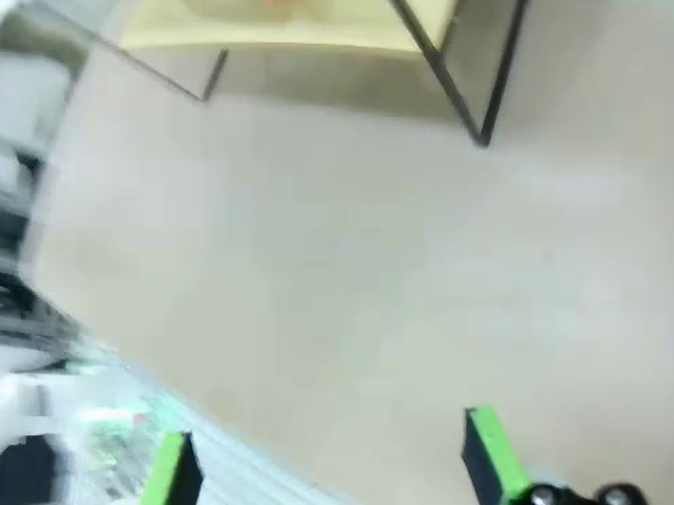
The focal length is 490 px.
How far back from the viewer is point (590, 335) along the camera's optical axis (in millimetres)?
379

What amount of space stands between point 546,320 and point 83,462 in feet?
2.75

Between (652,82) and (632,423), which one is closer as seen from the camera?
(632,423)

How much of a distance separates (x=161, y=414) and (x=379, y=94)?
0.64m

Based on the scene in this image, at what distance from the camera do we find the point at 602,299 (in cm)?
37.9

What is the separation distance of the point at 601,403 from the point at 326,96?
0.43 meters

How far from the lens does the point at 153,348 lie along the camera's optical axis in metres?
0.63

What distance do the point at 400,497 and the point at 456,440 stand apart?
0.08 m

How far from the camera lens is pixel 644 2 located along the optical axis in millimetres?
392

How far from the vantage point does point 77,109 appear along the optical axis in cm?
86.2

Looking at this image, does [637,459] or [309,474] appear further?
[309,474]

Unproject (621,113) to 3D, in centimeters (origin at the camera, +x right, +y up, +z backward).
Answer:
(26.6, 13.2, -39.4)

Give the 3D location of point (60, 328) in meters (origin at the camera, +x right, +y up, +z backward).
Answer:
(-1.243, -0.330, -1.951)

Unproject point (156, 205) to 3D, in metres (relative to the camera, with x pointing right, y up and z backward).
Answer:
(-0.260, 0.070, -0.675)

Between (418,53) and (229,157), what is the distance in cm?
35.2

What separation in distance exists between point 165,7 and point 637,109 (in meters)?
0.50

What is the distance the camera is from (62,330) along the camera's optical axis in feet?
6.38

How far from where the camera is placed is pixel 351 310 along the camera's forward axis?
1.629 ft

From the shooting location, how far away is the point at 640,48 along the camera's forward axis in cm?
39.1

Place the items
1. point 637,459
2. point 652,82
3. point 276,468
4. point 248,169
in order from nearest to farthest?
point 637,459 → point 652,82 → point 248,169 → point 276,468

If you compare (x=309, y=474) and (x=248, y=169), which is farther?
(x=248, y=169)

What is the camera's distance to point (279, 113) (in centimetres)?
58.9

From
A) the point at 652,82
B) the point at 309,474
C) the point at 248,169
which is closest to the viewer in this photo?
the point at 652,82
